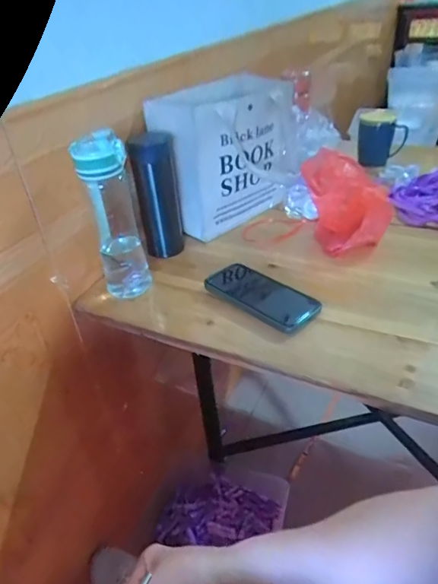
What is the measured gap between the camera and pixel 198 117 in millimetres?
656

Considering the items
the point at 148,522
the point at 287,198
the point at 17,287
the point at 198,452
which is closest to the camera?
the point at 17,287

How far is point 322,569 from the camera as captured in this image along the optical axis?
13.82 inches

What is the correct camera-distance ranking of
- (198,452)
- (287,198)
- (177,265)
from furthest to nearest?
(198,452), (287,198), (177,265)

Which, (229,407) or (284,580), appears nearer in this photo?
(284,580)

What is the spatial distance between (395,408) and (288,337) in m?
0.151

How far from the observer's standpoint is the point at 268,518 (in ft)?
3.336

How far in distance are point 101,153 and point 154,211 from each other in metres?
0.179

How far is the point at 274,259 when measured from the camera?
711mm

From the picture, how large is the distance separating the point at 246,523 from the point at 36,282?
29.21 inches

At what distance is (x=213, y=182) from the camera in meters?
0.739

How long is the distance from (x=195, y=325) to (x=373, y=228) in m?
0.318

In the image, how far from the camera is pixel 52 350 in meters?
0.648

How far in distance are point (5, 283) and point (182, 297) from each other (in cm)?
24.1

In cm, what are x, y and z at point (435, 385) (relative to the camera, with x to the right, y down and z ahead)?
(23.8, 10.3, 47.3)

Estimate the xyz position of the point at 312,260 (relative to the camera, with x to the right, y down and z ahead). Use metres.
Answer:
(0.151, -0.051, 0.691)

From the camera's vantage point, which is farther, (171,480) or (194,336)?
(171,480)

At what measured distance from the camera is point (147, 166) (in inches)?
26.35

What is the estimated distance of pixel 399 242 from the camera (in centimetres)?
72.5

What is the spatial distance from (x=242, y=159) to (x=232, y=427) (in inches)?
36.82

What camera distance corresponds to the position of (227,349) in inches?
21.34

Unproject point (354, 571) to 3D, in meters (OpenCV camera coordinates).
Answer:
(0.110, 0.227, 0.349)
